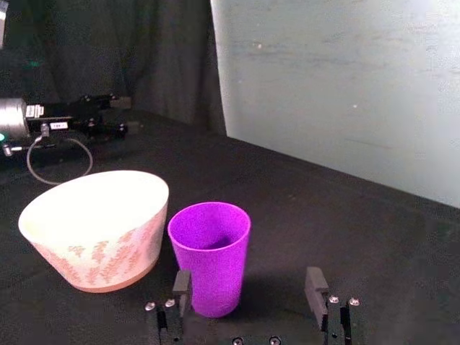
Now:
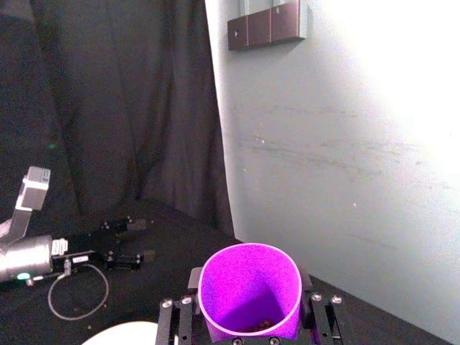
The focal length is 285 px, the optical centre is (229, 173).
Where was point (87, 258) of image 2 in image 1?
[66, 125]
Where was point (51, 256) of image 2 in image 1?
[26, 118]
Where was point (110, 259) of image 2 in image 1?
[91, 124]
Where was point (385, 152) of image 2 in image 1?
[393, 40]
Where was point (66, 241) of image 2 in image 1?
[42, 107]
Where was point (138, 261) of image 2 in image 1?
[121, 129]
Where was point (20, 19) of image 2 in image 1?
out of view
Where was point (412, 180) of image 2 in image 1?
[420, 70]
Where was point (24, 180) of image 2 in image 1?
out of view
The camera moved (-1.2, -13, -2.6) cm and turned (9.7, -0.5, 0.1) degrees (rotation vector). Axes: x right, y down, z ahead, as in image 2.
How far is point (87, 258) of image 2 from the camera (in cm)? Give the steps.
Match in image 1: (66, 125)
Lens distortion: small
Without the rotation = (66, 125) rotated by (-9.7, 0.5, -0.1) degrees = (71, 174)
Shift in y = 174 - 258 = -84 px
Pixels from centre = 174 - 173 = 1 px
Depth = (focal length * move down - pixels from centre * move ahead) / shift = (285 * (-13) - 1 * (-2.6)) / (-84) = (-3705 - (-2.6)) / (-84) = -3702.4 / (-84) = 44.1 cm
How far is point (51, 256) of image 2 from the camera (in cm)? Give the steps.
Match in image 1: (26, 118)
Lens distortion: small
Without the rotation = (26, 118) rotated by (-9.7, 0.5, -0.1) degrees = (33, 167)
Shift in y = 167 - 256 = -89 px
Pixels from centre = 167 - 173 = -6 px
Depth = (focal length * move down - pixels from centre * move ahead) / shift = (285 * (-13) - (-6) * (-2.6)) / (-89) = (-3705 - 15.6) / (-89) = -3720.6 / (-89) = 41.8 cm
